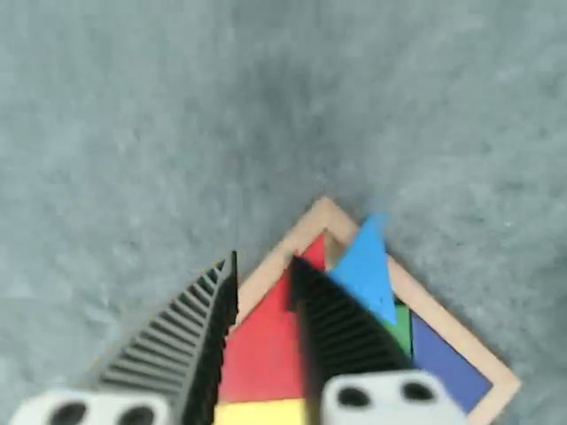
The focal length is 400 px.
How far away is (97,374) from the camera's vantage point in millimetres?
79

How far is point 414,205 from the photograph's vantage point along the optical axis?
0.590 feet

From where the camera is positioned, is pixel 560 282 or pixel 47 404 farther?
pixel 560 282

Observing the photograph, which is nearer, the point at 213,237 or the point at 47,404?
the point at 47,404

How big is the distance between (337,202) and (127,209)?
9.3cm

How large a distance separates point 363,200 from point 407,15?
0.082m

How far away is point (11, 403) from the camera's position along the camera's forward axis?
17.9 cm

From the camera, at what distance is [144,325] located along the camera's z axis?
9.2 centimetres

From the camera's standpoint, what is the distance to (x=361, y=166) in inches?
7.01

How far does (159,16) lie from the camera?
0.565 ft

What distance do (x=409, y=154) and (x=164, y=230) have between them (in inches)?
4.49

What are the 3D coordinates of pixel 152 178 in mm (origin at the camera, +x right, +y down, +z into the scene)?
(-57, -16, 176)

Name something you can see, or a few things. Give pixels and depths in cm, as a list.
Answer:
- red triangle (266, 353): 17.1 cm
- tray (323, 208): 17.0 cm
- light-blue triangle (368, 266): 16.8 cm

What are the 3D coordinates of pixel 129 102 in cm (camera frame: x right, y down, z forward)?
(-6.6, -4.8, 17.4)

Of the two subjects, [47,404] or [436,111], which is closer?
[47,404]

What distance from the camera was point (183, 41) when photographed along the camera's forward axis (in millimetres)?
173

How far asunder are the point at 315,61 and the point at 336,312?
11.8 cm

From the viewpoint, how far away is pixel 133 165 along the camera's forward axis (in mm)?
175
